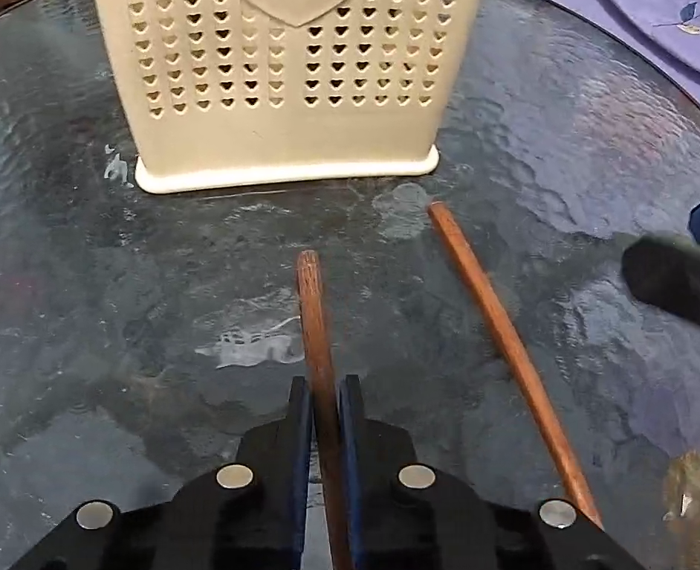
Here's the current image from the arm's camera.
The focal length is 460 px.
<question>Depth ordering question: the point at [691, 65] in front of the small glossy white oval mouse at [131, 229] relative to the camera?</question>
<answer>I don't see any small glossy white oval mouse in this image.</answer>
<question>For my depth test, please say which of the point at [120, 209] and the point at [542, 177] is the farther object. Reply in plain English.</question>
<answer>The point at [542, 177], I'd say.</answer>
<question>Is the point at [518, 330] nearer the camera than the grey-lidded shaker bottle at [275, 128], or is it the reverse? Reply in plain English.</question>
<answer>There isn't a grey-lidded shaker bottle in this view.</answer>
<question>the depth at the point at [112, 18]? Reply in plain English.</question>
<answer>About 4.4 in.</answer>
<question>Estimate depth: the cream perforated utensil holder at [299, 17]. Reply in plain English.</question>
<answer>About 5.0 in from the camera.</answer>
